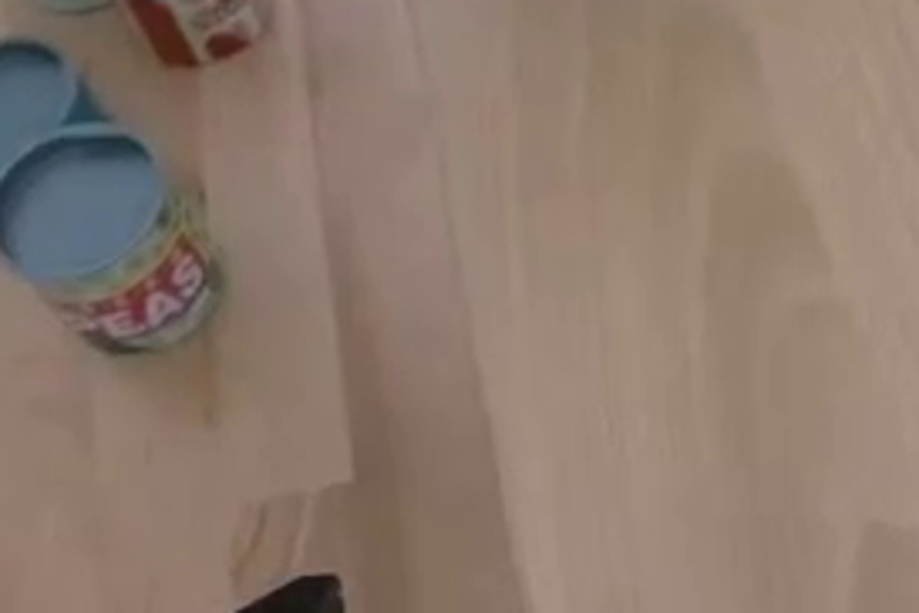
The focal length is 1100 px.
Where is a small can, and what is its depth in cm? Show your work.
Position in the image: (99, 230)
Edges: (26, 149), (199, 322)
Size in the image = √((199 − 26)² + (322 − 149)²) = 245 px
Actual size ≈ 8.3 cm
Depth = focal length × actual size ÷ size in the image = 1100 × 8.3 ÷ 245 = 37.3 cm
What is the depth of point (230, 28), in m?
0.455
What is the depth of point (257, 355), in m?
0.405
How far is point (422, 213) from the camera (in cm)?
42.6
